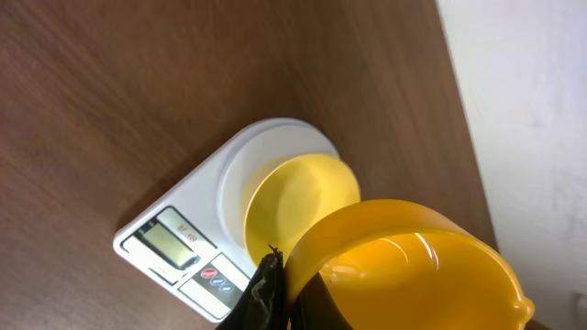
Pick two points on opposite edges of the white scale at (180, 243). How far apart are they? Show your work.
True span ≈ 20.2 cm
Edge pixels: (163, 286), (286, 118)
Apparent span = √((286 - 163)² + (286 - 118)²) = 208 px
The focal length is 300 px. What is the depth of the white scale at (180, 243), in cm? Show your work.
Depth = focal length × true span / apparent span = 300 × 20.2 / 208 = 29.1 cm
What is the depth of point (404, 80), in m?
0.41
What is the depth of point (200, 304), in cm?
30.7
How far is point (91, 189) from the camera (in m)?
0.25
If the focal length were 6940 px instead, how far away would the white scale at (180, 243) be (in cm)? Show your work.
Depth = focal length × true span / apparent span = 6940 × 20.2 / 208 = 674.0 cm
